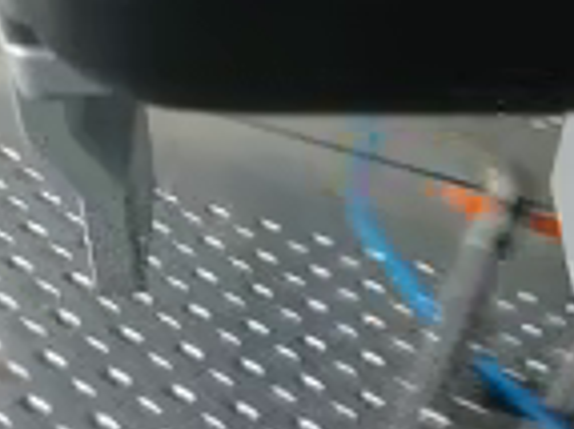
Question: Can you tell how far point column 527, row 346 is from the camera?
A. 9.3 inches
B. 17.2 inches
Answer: B. 17.2 inches

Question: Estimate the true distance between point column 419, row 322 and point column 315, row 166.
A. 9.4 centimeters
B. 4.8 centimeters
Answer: A. 9.4 centimeters

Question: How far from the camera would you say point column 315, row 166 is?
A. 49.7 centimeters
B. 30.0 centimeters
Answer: A. 49.7 centimeters

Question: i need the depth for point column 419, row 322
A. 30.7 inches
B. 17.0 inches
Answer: B. 17.0 inches

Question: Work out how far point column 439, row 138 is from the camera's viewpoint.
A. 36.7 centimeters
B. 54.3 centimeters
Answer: B. 54.3 centimeters

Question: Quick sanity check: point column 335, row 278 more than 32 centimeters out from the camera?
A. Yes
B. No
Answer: A. Yes

